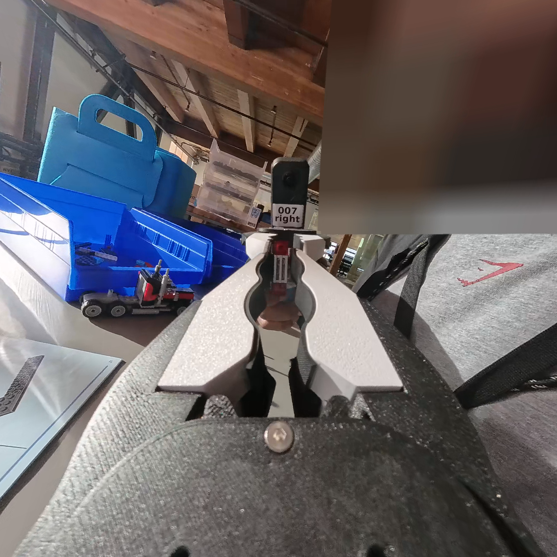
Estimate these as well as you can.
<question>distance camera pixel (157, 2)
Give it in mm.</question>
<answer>approximately 3049 millimeters</answer>
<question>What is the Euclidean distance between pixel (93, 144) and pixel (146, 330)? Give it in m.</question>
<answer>approximately 0.594 meters</answer>
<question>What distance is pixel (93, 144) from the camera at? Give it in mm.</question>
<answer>approximately 595 millimeters</answer>
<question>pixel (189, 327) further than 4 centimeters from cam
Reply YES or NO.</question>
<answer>YES</answer>
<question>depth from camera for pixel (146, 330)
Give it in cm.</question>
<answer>approximately 28.9 centimeters</answer>
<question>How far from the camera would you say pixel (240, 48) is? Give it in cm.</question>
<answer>approximately 325.1 centimeters</answer>
